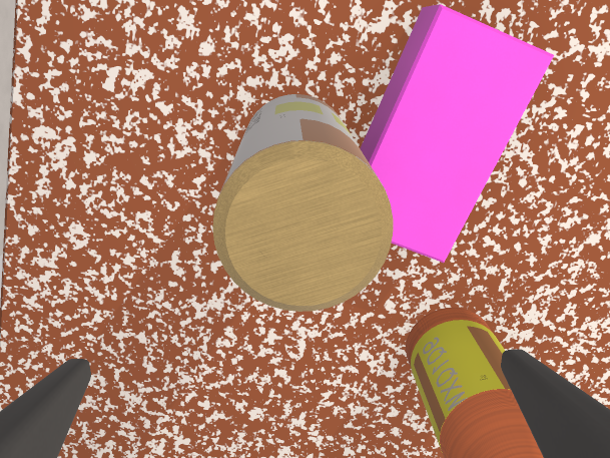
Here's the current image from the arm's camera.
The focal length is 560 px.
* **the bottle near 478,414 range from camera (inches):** 9.3
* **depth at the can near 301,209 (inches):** 6.2
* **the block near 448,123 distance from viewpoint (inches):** 9.8
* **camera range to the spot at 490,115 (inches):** 9.8
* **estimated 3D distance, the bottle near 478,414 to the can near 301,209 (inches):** 5.4
